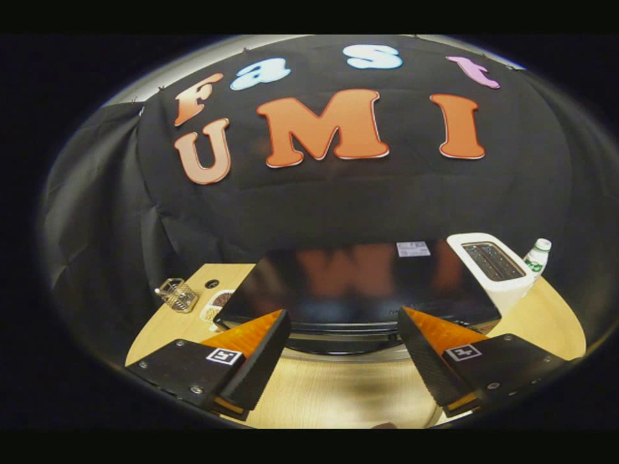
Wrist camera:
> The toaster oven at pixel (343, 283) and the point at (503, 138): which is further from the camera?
The more distant is the point at (503, 138).
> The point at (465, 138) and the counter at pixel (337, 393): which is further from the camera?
The more distant is the point at (465, 138).
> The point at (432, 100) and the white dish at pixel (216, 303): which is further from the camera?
The more distant is the white dish at pixel (216, 303).
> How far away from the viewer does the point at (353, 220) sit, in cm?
It's roughly 63.5 cm from the lens.
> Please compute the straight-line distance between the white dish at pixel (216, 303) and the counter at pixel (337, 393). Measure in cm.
47.5 cm or so.
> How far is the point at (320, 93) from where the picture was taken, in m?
The camera is 0.467 m from the point at (320, 93).
